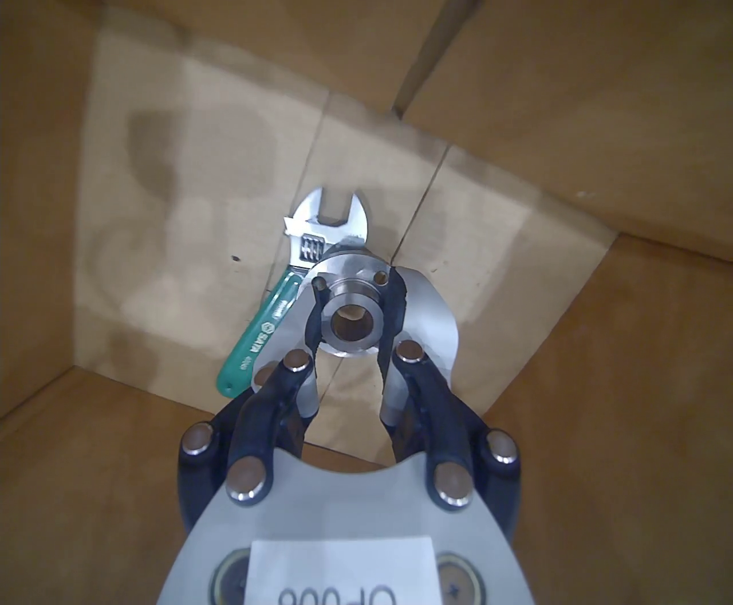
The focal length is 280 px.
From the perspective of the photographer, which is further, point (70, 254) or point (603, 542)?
point (70, 254)

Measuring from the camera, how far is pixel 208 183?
0.477 feet

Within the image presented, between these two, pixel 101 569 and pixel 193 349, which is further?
pixel 193 349

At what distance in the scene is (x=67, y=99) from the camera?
12.0 cm

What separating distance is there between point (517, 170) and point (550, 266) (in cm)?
6.5

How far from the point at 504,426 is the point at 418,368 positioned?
142 millimetres

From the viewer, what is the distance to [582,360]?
0.144 m

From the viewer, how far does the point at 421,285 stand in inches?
4.38

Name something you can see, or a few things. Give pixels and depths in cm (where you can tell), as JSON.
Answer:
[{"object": "metal ring", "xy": [346, 277]}, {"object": "wrench", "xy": [259, 337]}, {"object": "box", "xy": [574, 113], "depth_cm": 6.3}]

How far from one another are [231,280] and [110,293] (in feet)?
0.265

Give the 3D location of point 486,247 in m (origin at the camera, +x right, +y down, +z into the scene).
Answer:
(0.074, -0.026, 0.154)

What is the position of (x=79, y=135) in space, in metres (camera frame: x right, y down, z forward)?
(-0.147, -0.085, 0.134)

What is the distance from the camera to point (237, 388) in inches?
7.15

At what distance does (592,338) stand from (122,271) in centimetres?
27.7

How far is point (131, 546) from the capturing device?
4.79 inches

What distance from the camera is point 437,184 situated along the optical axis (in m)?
0.143

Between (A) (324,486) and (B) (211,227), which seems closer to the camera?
(A) (324,486)

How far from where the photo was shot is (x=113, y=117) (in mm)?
133
